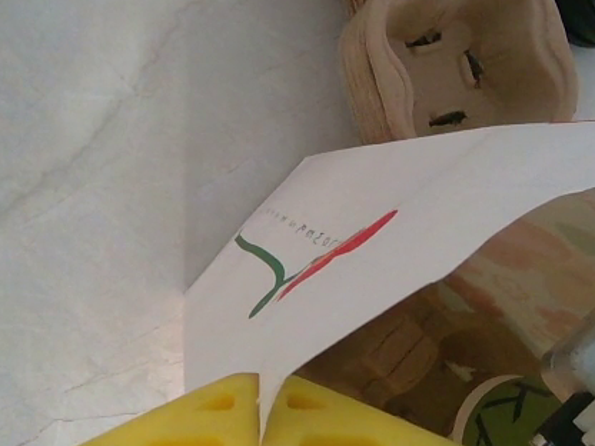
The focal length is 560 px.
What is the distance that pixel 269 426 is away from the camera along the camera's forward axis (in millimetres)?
73

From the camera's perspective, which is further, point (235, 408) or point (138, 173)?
point (138, 173)

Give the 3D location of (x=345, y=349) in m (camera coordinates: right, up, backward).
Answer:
(0.025, -0.068, -0.311)

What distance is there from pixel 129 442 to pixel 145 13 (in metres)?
0.30

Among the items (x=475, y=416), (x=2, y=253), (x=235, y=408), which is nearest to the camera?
(x=235, y=408)

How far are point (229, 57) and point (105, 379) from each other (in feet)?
0.66

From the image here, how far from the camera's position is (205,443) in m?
0.07

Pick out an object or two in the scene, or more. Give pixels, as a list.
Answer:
- white bag [419, 205]

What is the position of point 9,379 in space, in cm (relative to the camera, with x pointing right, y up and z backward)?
(-15.9, -8.7, -30.3)

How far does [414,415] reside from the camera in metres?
0.31

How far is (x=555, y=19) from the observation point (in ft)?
0.95

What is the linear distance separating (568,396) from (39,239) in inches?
10.54

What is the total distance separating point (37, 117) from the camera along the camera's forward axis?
1.011 feet

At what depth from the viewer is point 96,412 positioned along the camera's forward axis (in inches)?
12.36

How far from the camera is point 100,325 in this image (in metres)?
0.32

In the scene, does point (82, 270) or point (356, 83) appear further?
point (82, 270)

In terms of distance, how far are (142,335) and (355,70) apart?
7.41 inches

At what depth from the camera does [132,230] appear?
0.32 metres
